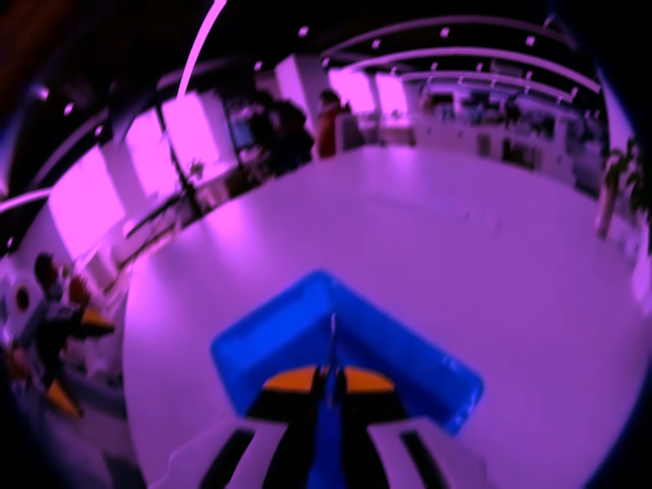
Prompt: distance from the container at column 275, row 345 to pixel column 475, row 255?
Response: I get 27.1 cm.

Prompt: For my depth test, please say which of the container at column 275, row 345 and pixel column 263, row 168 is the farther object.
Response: Pixel column 263, row 168 is deeper.

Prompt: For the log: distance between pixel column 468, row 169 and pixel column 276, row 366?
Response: roughly 69.9 cm

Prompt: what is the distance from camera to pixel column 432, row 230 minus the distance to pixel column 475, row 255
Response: It's 6.3 cm farther away.

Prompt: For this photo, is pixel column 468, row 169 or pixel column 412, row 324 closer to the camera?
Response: Going with pixel column 412, row 324.

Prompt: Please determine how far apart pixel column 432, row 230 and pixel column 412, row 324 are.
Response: Roughly 17.7 cm.

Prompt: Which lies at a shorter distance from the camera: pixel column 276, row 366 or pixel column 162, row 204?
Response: Pixel column 276, row 366, by the look of it.

